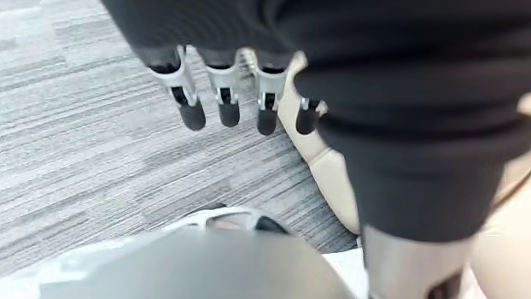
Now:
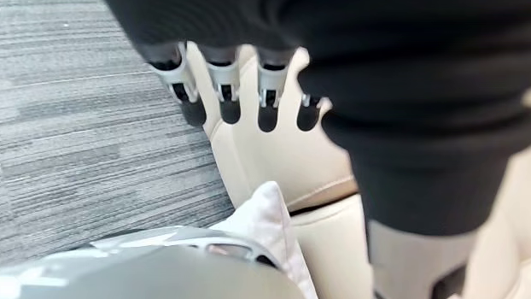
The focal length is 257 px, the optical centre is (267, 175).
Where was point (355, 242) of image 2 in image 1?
[517, 251]
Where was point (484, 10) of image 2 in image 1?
on the gripper
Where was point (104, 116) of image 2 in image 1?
[211, 154]
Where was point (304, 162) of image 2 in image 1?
hidden
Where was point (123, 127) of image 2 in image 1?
[228, 161]
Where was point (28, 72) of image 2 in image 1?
[142, 125]
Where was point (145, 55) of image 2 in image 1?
on the gripper
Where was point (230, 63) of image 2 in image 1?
on the gripper
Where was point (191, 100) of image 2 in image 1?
on the gripper
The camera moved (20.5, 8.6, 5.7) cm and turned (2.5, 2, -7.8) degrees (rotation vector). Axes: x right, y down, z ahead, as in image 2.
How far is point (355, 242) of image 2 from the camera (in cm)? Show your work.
Same point in image 1: (517, 251)
Lens distortion: small
Corrected for the turn = (517, 251) rotated by (-2.5, -2, 7.8) degrees = (491, 293)
Parallax in x = 491 − 355 = 136 px
Pixels from centre = 491 − 267 = 224 px
Depth = (focal length × move right − pixels from centre × move ahead) ÷ parallax = (257 × 20.5 − 224 × 5.7) ÷ 136 = (5268.5 − 1276.8) ÷ 136 = 3991.7 ÷ 136 = 29.4 cm
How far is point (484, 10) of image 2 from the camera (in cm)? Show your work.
Same point in image 1: it moves with the camera, so can't triangulate
Estimated depth ≈ 3.9 cm
